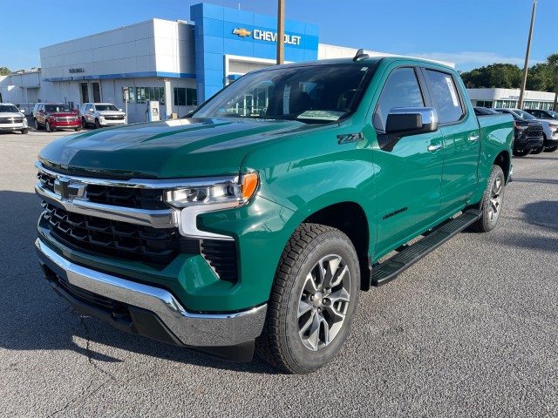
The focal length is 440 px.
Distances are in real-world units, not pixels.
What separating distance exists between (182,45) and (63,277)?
112ft

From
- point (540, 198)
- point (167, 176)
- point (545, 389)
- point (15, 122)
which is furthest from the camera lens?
point (15, 122)

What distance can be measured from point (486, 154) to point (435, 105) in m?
1.38

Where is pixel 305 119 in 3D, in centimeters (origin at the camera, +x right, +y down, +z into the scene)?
(19, -64, 316)

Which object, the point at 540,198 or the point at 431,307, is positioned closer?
the point at 431,307

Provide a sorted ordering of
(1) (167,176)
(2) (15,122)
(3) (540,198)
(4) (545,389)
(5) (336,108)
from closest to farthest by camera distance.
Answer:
1. (1) (167,176)
2. (4) (545,389)
3. (5) (336,108)
4. (3) (540,198)
5. (2) (15,122)

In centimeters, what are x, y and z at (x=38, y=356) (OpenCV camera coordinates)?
(-162, 100, 296)

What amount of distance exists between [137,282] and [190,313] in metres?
0.34

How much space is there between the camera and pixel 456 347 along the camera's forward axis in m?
3.08

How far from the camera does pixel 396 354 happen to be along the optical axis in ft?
9.77

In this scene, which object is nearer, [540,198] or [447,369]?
[447,369]

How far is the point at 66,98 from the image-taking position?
48438 mm

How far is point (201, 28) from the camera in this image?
32219 mm

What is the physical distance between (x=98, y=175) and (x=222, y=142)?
69 centimetres

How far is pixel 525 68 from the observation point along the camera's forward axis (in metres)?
29.2

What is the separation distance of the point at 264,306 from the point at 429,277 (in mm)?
2577

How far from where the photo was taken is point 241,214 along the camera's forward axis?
7.07ft

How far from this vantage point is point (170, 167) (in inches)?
85.2

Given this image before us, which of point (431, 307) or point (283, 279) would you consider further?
point (431, 307)

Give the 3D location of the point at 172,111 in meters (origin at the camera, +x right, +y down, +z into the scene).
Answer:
(-8.40, -7.71, 34.59)

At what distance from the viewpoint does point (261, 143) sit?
2371mm

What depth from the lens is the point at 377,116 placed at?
3180 mm

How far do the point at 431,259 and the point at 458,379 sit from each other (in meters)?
2.30
